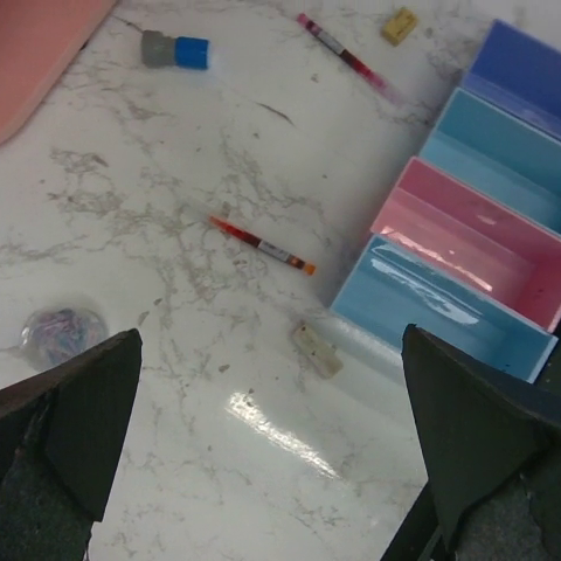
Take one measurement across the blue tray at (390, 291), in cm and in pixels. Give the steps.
True size: about 17.5 cm
Edge pixels: (353, 272), (537, 376)
Apparent size = sqrt((537 - 353)^2 + (376 - 272)^2) = 211 px
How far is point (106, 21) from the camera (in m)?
0.47
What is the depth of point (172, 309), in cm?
44.1
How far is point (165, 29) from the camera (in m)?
0.47
